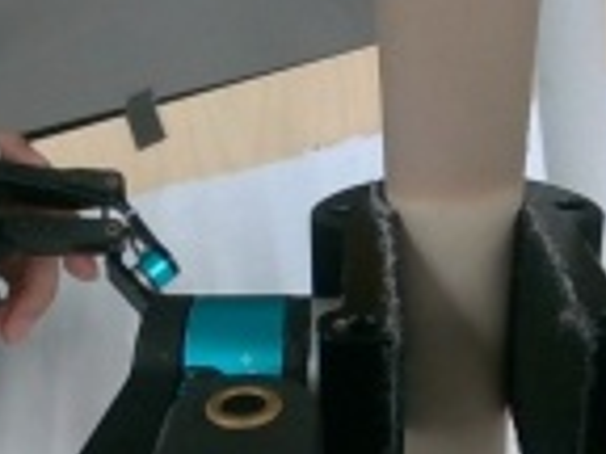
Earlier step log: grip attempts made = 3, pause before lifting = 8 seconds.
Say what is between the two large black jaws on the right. A pale beige column-like object.
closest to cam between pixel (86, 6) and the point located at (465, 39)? The point located at (465, 39).
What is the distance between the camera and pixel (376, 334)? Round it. 8 centimetres.
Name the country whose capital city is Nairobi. Kenya
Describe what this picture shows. A close-up of a black gripper mechanism with teal parts around a pale beige column-like object, with part of a hand at the left and a white and wood-toned surface behind.
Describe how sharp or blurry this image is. The image is low-resolution and somewhat blurry throughout.
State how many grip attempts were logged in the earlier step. 3 attempts
